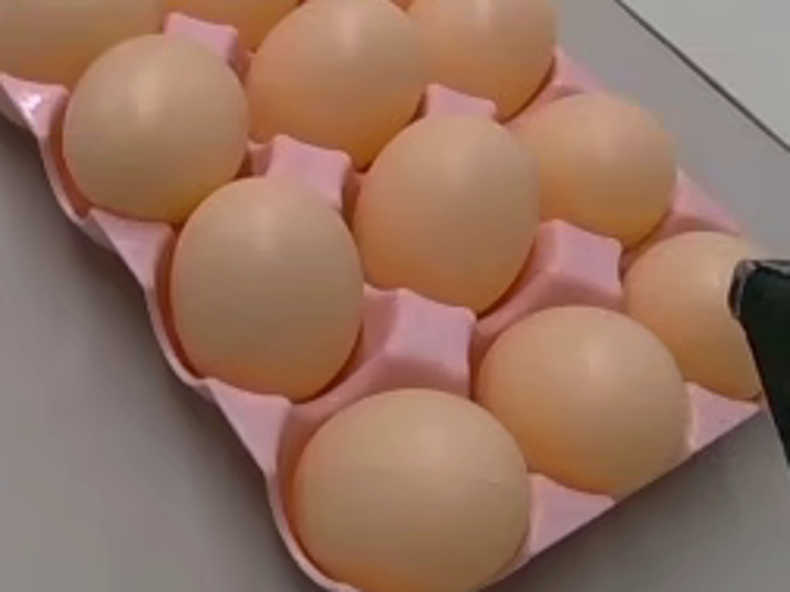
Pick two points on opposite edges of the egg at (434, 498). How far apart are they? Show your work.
Real span: about 4.4 cm
Opposite edges: (289, 498), (528, 498)
Span in pixels = 528 - 289 = 239 px
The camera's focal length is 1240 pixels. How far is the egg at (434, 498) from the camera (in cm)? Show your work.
Depth = focal length * real span / span in pixels = 1240 * 4.4 / 239 = 22.8 cm
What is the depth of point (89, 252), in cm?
30.1
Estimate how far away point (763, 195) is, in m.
0.359
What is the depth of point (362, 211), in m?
0.273
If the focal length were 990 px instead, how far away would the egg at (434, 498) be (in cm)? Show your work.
Depth = focal length * real span / span in pixels = 990 * 4.4 / 239 = 18.2 cm
